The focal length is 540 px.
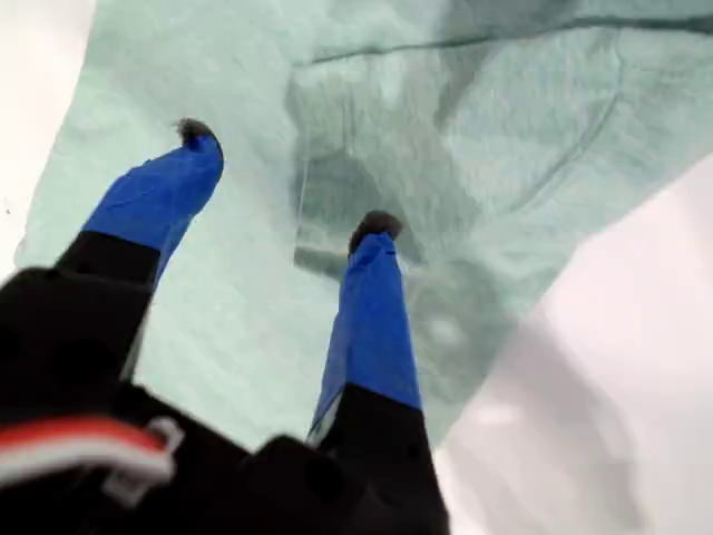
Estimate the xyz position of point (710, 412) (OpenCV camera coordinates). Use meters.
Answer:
(0.128, 0.052, 0.197)

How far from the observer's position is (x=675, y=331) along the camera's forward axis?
0.191 metres

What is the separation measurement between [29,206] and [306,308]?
18.2cm

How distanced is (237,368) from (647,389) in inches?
7.73

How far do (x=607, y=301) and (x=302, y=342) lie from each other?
0.467 ft

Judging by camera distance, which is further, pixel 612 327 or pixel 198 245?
pixel 198 245

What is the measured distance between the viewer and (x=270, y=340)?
0.281 meters

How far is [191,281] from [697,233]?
0.743ft

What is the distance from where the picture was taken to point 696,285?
0.183m

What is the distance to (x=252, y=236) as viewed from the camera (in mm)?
263

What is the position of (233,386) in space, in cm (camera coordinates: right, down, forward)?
(-6.7, 6.6, 30.5)

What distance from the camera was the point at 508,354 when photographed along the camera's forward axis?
0.720 ft

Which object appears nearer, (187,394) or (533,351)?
(533,351)

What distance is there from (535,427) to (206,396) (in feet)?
0.603

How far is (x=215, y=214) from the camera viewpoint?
0.267m

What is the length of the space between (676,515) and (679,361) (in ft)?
0.231

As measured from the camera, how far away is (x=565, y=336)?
207 mm

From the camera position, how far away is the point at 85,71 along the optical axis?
10.57 inches

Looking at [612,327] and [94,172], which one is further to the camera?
[94,172]

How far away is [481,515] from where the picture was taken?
0.258m

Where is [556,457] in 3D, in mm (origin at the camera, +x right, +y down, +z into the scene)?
(84, 79, 229)
